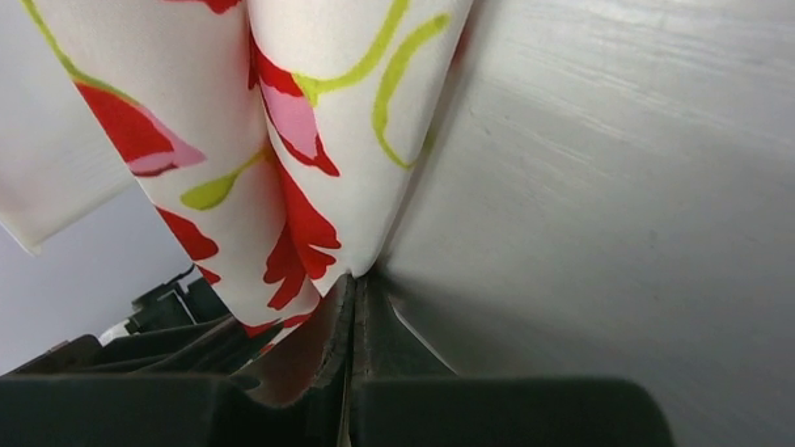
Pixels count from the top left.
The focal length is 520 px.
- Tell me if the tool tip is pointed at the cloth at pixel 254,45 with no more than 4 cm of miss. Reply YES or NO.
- NO
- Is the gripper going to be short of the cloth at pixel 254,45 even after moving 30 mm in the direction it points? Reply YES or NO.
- NO
